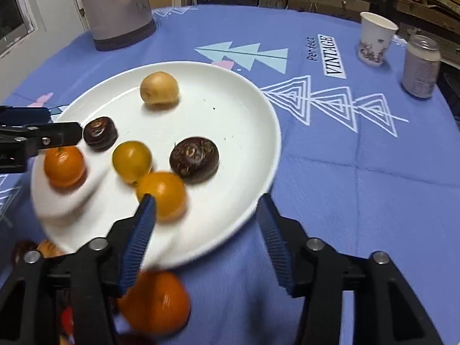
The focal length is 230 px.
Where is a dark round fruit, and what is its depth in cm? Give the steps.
Location: (193, 159)
Edge pixels: (169, 159), (218, 159)
Size in the image = 218 - 169 = 49 px
Actual size ~ 4.2 cm
Distance = focal length * actual size / size in the image = 230 * 4.2 / 49 = 19.7 cm
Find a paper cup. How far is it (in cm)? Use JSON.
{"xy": [377, 29], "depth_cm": 27.4}
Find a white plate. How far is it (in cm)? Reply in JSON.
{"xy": [223, 108], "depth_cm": 26.4}
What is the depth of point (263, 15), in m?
0.499
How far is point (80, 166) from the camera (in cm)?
20.7
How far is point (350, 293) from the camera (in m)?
0.125
